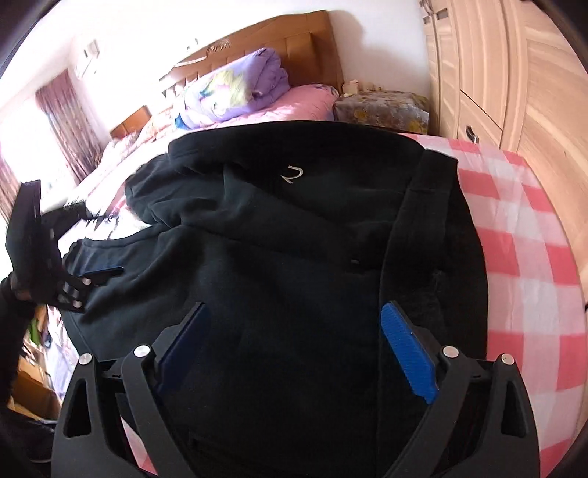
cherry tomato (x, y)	not in view
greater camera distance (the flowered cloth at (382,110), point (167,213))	the flowered cloth at (382,110)
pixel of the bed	(294,103)
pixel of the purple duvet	(235,88)
